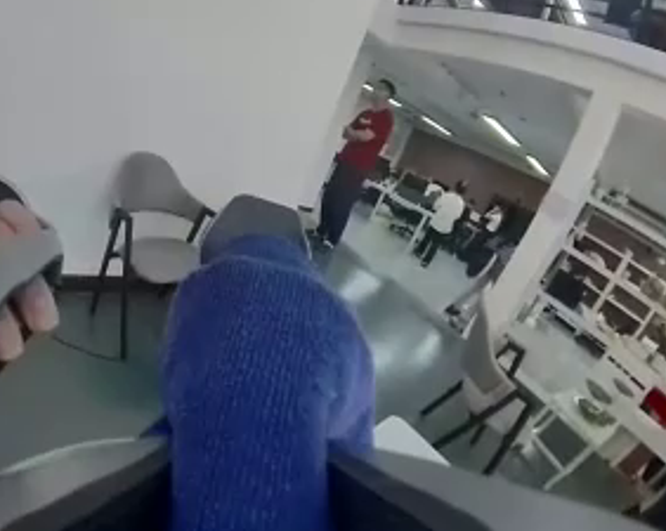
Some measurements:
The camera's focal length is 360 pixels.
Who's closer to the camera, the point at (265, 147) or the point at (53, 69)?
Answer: point at (53, 69)
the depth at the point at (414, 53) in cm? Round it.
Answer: 369
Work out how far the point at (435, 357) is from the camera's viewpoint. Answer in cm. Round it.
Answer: 275
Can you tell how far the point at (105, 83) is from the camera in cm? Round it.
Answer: 115
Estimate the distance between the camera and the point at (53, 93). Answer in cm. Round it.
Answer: 103
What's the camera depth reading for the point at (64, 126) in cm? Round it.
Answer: 112
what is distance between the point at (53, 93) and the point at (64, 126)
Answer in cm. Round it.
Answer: 15
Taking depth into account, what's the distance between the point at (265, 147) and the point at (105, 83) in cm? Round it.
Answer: 91
